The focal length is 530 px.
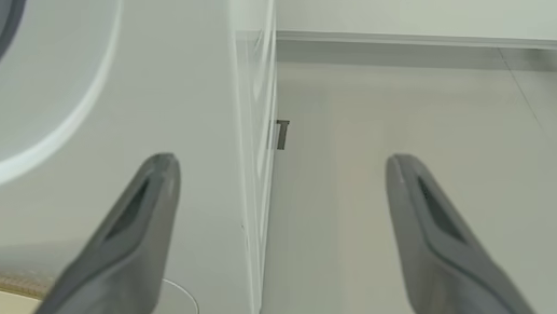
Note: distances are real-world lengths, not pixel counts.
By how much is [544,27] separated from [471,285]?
0.962 m

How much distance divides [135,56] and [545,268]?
0.540 meters

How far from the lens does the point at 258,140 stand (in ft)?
1.497

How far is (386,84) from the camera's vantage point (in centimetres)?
93.5

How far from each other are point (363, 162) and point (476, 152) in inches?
6.82

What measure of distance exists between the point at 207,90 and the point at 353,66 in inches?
27.05

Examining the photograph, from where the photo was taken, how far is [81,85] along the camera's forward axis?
0.347 metres

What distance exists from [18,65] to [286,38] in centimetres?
65.4

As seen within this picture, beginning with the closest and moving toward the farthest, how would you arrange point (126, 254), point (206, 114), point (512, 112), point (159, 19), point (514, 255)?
point (126, 254)
point (159, 19)
point (206, 114)
point (514, 255)
point (512, 112)

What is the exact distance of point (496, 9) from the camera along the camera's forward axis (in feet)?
2.905

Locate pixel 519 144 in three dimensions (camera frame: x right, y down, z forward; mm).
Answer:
(362, -21, 811)

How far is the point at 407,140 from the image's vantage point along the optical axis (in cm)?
81.2

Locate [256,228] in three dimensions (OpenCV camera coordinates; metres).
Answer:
(-0.020, 0.062, 0.479)

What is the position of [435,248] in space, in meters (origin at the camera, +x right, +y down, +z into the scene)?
(0.023, 0.013, 0.080)

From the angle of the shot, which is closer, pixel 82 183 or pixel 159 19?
pixel 159 19

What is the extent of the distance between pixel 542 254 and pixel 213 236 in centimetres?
43.2

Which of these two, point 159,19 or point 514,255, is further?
point 514,255

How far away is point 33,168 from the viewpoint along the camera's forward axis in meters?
0.377

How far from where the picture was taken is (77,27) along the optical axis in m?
0.322

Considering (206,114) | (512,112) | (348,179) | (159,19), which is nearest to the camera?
(159,19)

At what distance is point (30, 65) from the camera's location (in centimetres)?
34.2

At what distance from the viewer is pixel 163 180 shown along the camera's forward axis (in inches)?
3.61

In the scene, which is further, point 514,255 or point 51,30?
point 514,255
